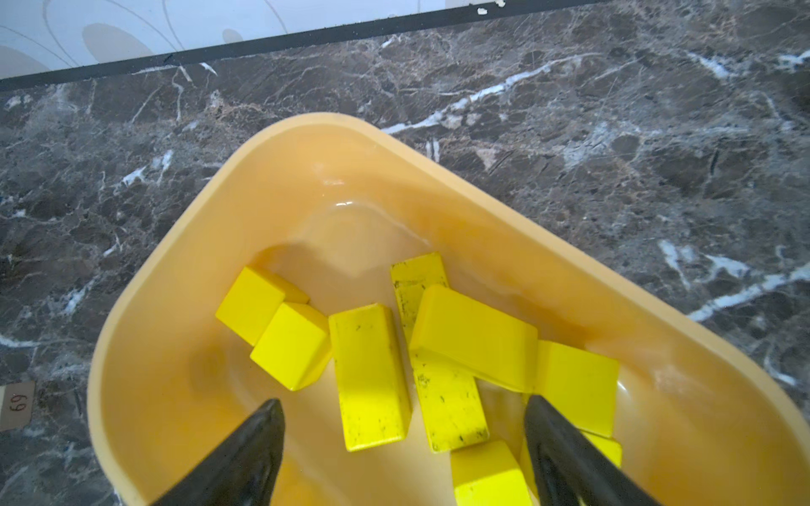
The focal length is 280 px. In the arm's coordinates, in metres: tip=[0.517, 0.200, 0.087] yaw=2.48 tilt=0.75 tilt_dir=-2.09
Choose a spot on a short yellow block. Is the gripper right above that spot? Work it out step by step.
Short yellow block: pixel (465, 334)
Going straight down, the gripper lands at: (417, 387)
Offset right in the picture: about 0.024 m
Offset up in the picture: about 0.024 m
Picture right, in the arm's axes = (cos(yaw), sin(yaw)) = (cos(2.48), sin(2.48)) = (-0.789, 0.614)
Picture up, in the arm's axes = (-sin(yaw), cos(yaw)) = (-0.614, -0.789)
Move = offset right * picture right + offset up * picture up = 0.024 * (-0.789, 0.614) + 0.024 * (-0.614, -0.789) = (-0.034, -0.004) m
Target = tip + move = (0.517, 0.200) + (-0.034, -0.004) = (0.483, 0.196) m
Distance to move = sqrt((-0.034)^2 + (-0.004)^2) = 0.034 m
Lined up (within 0.02 m)? 0.034 >= 0.02, so no
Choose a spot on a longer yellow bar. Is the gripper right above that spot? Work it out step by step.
Longer yellow bar: pixel (454, 418)
Going straight down, the gripper lands at: (417, 387)
Offset right in the picture: about 0.018 m
Offset up in the picture: about -0.013 m
Picture right, in the arm's axes = (cos(yaw), sin(yaw)) = (cos(2.48), sin(2.48)) = (-0.789, 0.614)
Picture up, in the arm's axes = (-sin(yaw), cos(yaw)) = (-0.614, -0.789)
Move = offset right * picture right + offset up * picture up = 0.018 * (-0.789, 0.614) + (-0.013) * (-0.614, -0.789) = (-0.006, 0.021) m
Target = tip + move = (0.517, 0.200) + (-0.006, 0.021) = (0.511, 0.221) m
Distance to move = sqrt((-0.006)^2 + 0.021^2) = 0.022 m
Lined up (within 0.02 m)? 0.022 >= 0.02, so no
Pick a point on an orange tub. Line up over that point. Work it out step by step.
Orange tub: pixel (325, 203)
Going straight down, the gripper lands at: (417, 387)
Offset right in the picture: about -0.056 m
Offset up in the picture: about 0.097 m
Picture right, in the arm's axes = (cos(yaw), sin(yaw)) = (cos(2.48), sin(2.48)) = (-0.789, 0.614)
Picture up, in the arm's axes = (-sin(yaw), cos(yaw)) = (-0.614, -0.789)
Move = offset right * picture right + offset up * picture up = -0.056 * (-0.789, 0.614) + 0.097 * (-0.614, -0.789) = (-0.015, -0.111) m
Target = tip + move = (0.517, 0.200) + (-0.015, -0.111) = (0.502, 0.089) m
Distance to move = sqrt((-0.015)^2 + (-0.111)^2) = 0.112 m
Lined up to begin with (within 0.02 m)? 0.112 >= 0.02, so no
